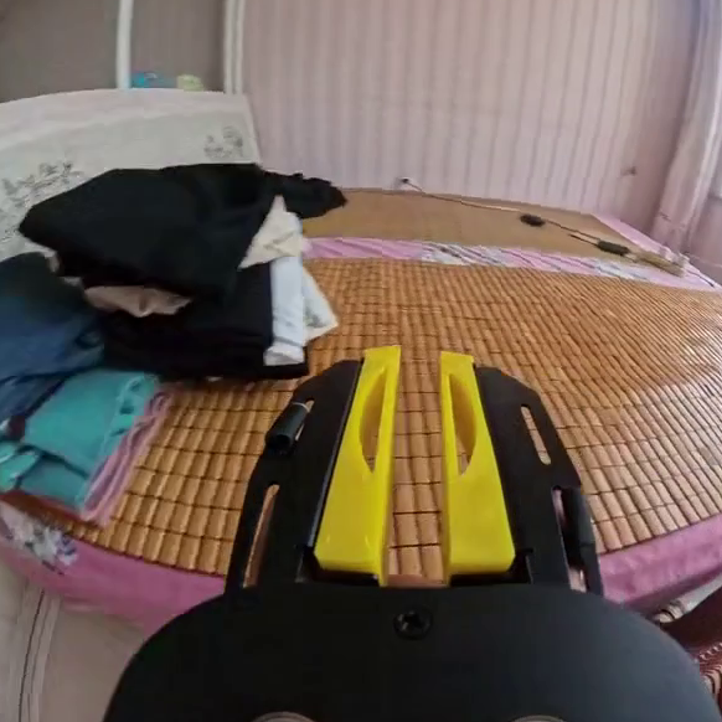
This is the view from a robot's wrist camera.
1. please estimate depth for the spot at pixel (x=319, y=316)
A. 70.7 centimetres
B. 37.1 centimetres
A. 70.7 centimetres
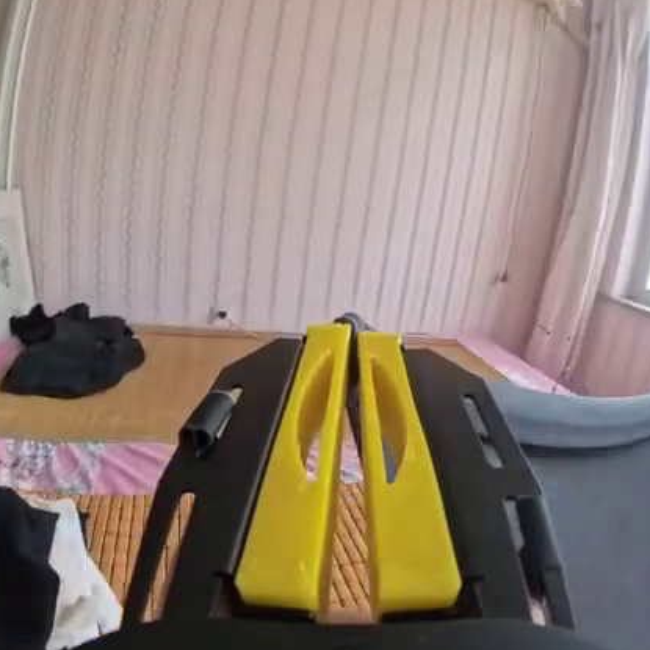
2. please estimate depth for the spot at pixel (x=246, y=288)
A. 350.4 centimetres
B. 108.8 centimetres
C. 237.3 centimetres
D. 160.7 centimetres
C. 237.3 centimetres
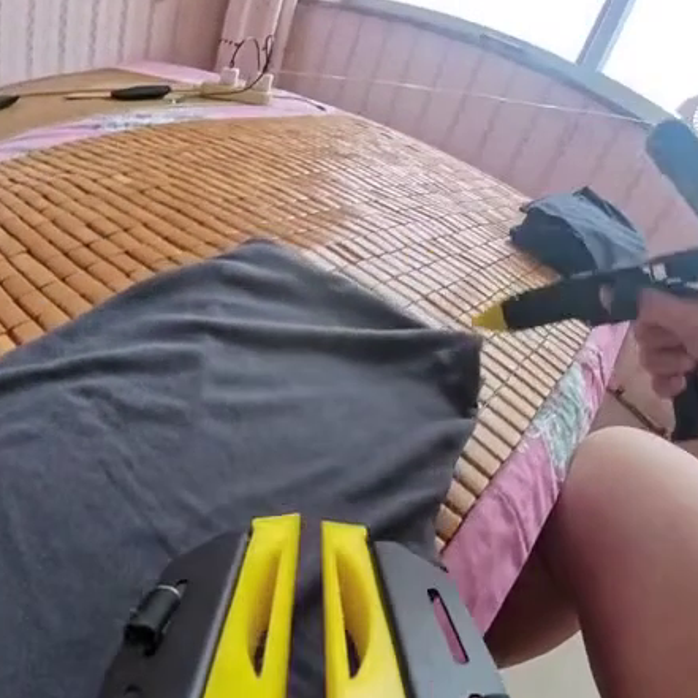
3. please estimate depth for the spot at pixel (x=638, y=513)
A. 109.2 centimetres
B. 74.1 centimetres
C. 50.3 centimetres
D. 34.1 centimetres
D. 34.1 centimetres
